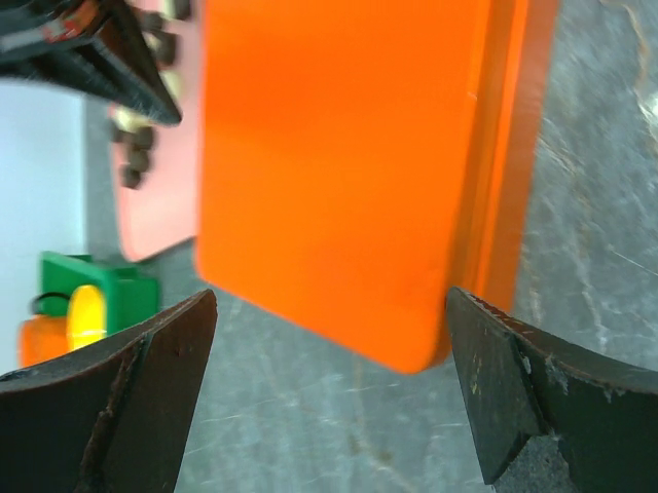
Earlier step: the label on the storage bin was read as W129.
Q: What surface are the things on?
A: A grey, marble-patterned surface
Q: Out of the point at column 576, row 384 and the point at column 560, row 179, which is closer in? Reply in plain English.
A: The closer one is the point at column 576, row 384.
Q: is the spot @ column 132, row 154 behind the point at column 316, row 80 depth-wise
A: Yes.
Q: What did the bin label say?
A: W129
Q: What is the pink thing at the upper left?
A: It is a flat pink panel with dark and pale pieces on it.
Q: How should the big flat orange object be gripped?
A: By its edge, gently and squarely
